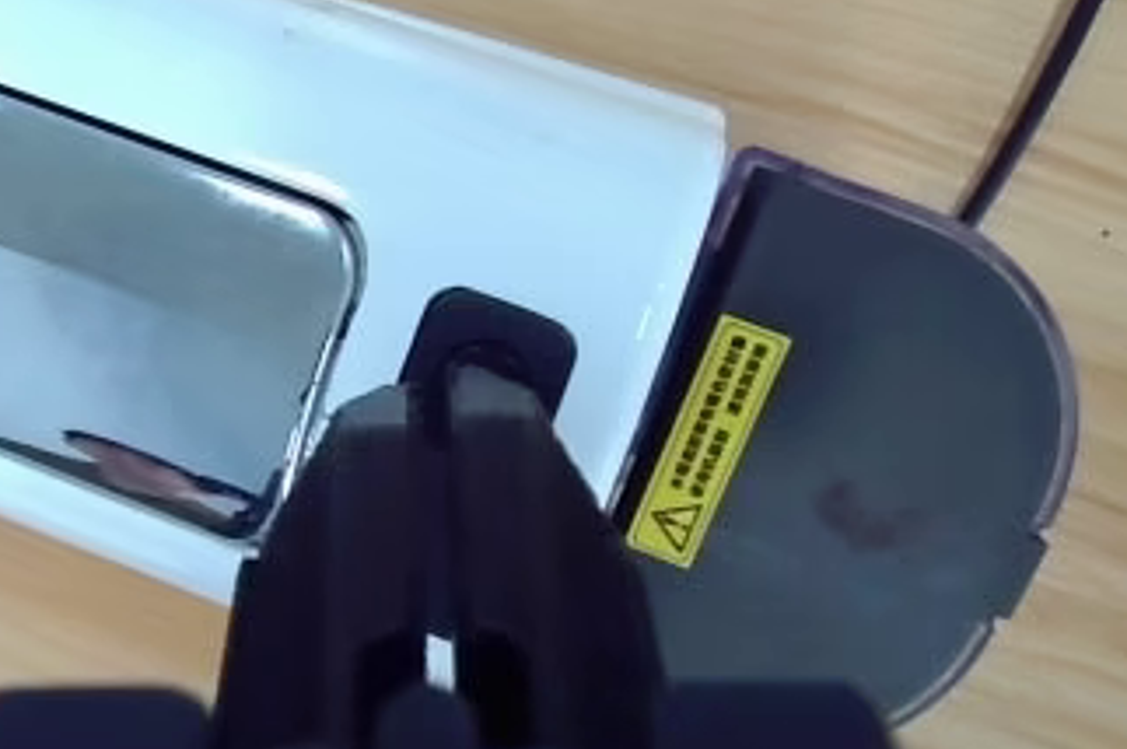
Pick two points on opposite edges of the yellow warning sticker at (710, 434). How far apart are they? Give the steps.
Physical size: about 4.5 cm
Opposite edges: (657, 559), (757, 324)
Apparent size = sqrt((757 - 657)^2 + (559 - 324)^2) = 255 px
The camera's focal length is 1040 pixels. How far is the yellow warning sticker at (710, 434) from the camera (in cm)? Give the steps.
Depth = focal length * physical size / apparent size = 1040 * 4.5 / 255 = 18.4 cm
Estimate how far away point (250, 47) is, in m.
0.148
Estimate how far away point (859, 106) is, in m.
0.316
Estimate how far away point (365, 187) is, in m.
0.137
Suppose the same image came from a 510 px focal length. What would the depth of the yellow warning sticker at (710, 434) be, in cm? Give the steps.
Depth = focal length * physical size / apparent size = 510 * 4.5 / 255 = 9.0 cm
